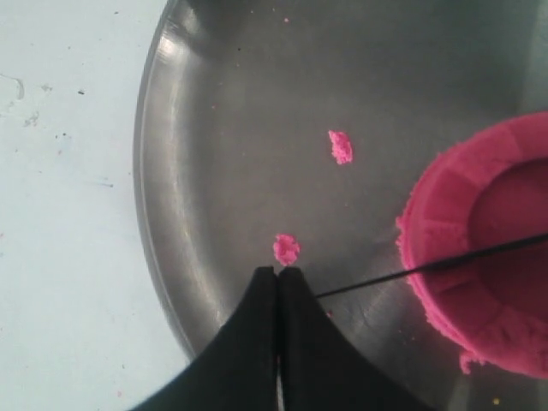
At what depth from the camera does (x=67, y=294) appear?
0.588 feet

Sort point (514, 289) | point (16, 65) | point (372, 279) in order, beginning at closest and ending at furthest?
point (514, 289), point (372, 279), point (16, 65)

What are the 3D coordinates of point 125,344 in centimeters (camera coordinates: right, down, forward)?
(-5.8, 6.2, 16.6)

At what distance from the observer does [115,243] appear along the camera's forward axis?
0.18m

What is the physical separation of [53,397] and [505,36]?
0.22 metres

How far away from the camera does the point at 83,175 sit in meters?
0.19

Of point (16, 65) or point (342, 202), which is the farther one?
point (16, 65)

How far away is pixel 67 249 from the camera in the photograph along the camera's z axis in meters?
0.18

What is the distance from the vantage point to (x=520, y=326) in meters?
0.10

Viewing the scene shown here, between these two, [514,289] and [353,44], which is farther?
[353,44]

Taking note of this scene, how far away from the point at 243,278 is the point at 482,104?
0.10m

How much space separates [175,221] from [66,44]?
119 mm

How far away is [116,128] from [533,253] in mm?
168

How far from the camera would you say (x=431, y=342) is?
13.2 cm

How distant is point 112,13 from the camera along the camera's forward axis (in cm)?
21.2

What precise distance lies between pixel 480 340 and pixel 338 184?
69mm

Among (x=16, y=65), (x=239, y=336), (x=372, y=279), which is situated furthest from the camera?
(x=16, y=65)

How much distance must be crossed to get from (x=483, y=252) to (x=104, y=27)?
0.20m

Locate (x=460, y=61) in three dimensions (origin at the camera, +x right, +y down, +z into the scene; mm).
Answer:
(67, -45, 152)

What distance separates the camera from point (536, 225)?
108mm

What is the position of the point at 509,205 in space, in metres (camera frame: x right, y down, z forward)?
(0.061, 0.005, 0.109)

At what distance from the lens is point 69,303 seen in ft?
0.58

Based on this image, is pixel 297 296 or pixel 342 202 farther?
pixel 342 202
